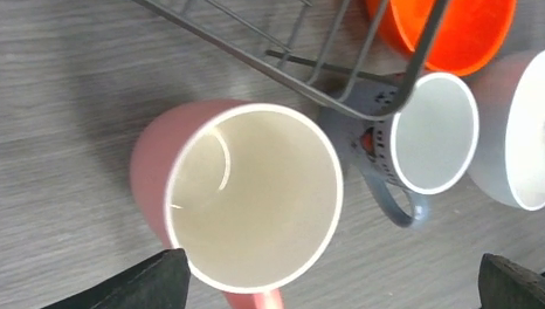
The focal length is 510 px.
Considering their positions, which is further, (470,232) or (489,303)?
(470,232)

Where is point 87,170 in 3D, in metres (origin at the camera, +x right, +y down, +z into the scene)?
(-0.096, 0.009, 0.282)

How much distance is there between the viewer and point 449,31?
34.2cm

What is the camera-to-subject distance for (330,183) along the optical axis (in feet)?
0.769

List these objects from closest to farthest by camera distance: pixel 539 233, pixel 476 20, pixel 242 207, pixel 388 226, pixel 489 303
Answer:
pixel 489 303, pixel 242 207, pixel 476 20, pixel 388 226, pixel 539 233

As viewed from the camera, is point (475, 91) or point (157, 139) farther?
point (475, 91)

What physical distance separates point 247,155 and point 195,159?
0.114 ft

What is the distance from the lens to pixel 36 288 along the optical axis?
0.277 m

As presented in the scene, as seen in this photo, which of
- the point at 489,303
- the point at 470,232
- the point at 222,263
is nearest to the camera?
the point at 489,303

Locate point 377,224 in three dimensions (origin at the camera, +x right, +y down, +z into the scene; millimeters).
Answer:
(81, 54, 380)

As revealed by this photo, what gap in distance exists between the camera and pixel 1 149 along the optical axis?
26.3cm

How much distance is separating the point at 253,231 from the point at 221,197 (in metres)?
0.053

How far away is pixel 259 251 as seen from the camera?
0.248 m

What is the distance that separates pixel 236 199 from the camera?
0.298 metres

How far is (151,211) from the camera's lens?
22.6 centimetres

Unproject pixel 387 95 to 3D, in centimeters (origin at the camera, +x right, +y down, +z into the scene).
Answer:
(6.3, -3.2, 27.1)

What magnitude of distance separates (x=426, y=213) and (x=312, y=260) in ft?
0.358

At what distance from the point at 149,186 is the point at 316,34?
0.162 meters

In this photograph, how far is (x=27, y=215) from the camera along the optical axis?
271 mm

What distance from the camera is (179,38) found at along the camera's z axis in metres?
0.294

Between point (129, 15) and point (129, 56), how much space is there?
0.021m

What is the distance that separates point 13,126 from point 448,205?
0.318 m

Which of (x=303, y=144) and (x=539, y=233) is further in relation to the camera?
(x=539, y=233)
